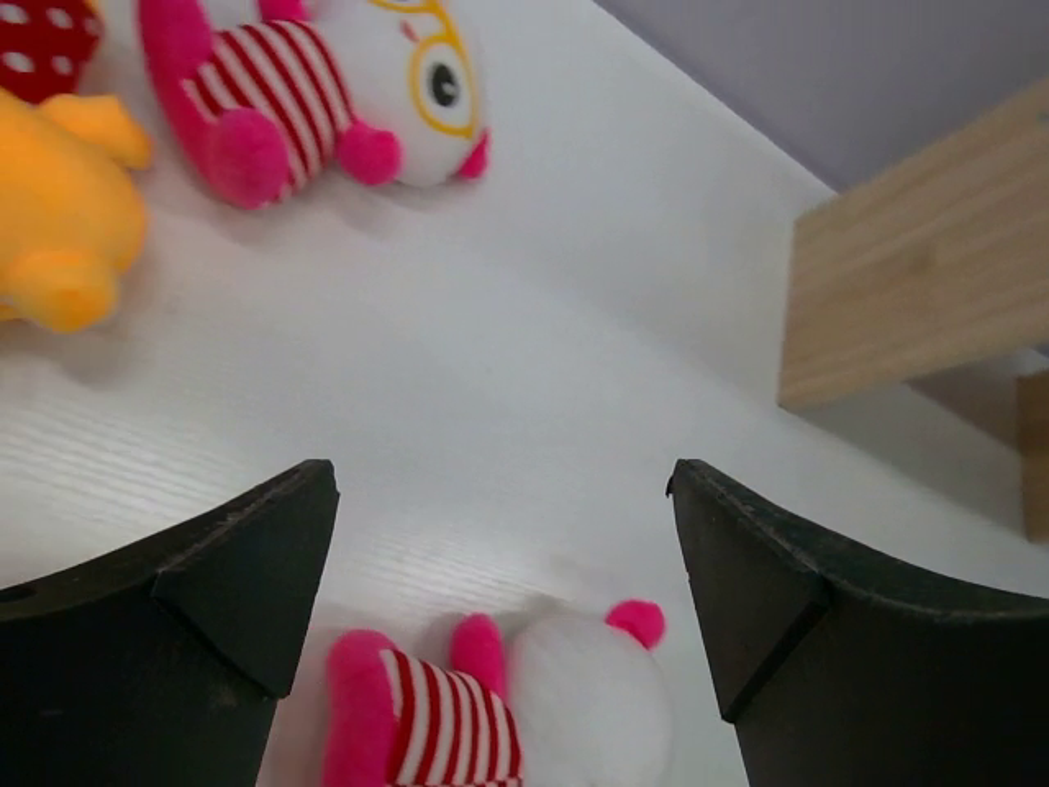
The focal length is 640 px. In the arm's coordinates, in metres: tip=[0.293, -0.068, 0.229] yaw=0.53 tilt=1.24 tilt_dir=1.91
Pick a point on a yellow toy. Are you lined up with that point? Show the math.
Yellow toy: pixel (71, 204)
Where the gripper would land if it went straight down: (317, 547)
Offset right in the picture: about -0.121 m
Offset up in the picture: about 0.122 m
Picture right, in the arm's axes = (cos(yaw), sin(yaw)) = (cos(0.53), sin(0.53)) = (0.863, 0.506)
Picture up, in the arm's axes = (-sin(yaw), cos(yaw)) = (-0.506, 0.863)
Move = offset right * picture right + offset up * picture up = -0.121 * (0.863, 0.506) + 0.122 * (-0.506, 0.863) = (-0.166, 0.044) m
Target = tip + move = (0.293, -0.068) + (-0.166, 0.044) = (0.127, -0.024) m
Distance to move = sqrt((-0.166)^2 + 0.044^2) = 0.172 m
Lined up (within 0.02 m)? 0.172 >= 0.02, so no
